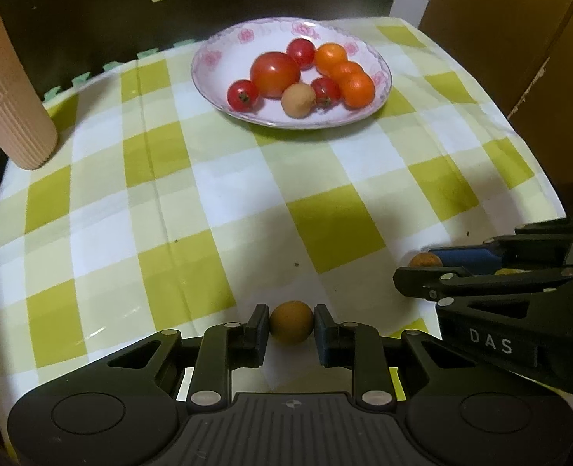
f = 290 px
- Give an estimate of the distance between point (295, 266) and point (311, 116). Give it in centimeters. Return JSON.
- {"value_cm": 13.2}
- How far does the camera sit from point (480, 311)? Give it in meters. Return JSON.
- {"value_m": 0.089}
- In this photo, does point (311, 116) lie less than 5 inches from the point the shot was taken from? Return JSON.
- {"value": false}
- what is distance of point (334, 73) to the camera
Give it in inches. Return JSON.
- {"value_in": 9.3}
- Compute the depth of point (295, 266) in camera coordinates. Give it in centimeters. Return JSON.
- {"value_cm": 19.3}
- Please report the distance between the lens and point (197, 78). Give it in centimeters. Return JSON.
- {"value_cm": 21.7}
